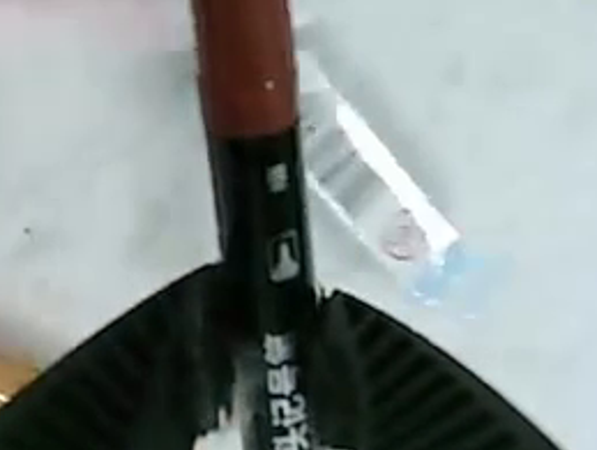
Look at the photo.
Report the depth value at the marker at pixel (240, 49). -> I'd estimate 11.3 centimeters.
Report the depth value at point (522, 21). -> I'd estimate 21.5 centimeters.
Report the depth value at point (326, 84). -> I'd estimate 20.2 centimeters.
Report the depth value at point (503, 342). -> I'd estimate 23.8 centimeters.
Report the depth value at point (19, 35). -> I'd estimate 17.9 centimeters.
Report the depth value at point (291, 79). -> I'd estimate 11.7 centimeters.
